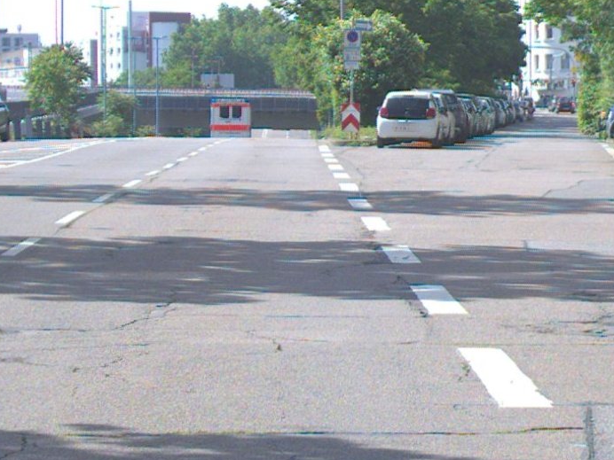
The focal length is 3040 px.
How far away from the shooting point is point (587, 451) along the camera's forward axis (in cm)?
1276

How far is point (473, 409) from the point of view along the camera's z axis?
1429 centimetres

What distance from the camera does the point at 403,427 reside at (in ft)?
44.7

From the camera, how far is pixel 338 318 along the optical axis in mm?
19762

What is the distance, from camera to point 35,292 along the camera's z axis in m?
21.2

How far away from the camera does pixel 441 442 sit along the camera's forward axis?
13.0 meters

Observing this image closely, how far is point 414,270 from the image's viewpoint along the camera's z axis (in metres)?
24.9

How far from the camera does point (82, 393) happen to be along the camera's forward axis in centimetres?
1476

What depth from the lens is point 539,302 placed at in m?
21.2

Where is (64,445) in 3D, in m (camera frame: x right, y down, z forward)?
(-1.00, 0.88, 12.64)
